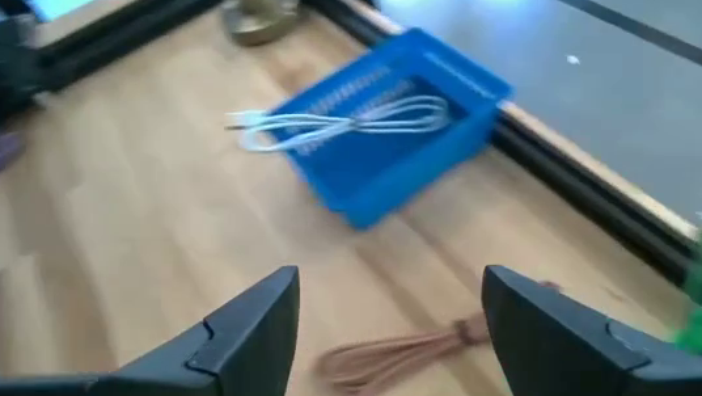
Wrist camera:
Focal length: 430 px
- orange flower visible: 0
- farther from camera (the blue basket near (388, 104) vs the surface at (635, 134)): the surface at (635, 134)
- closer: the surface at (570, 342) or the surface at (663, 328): the surface at (570, 342)
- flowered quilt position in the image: can't see any flowered quilt
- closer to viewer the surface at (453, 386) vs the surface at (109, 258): the surface at (453, 386)
